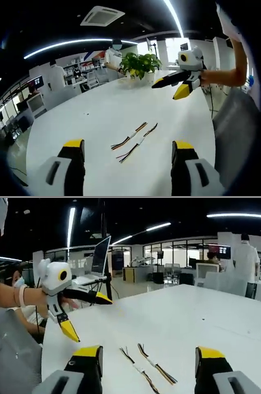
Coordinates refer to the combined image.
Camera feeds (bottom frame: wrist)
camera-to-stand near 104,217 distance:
0.7 meters
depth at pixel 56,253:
4.9 meters
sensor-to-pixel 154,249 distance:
5.5 meters
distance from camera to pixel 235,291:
0.7 meters
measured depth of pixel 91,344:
0.3 meters
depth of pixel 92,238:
5.0 meters
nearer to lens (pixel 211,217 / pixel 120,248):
pixel 211,217
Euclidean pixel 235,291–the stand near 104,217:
1.2 meters
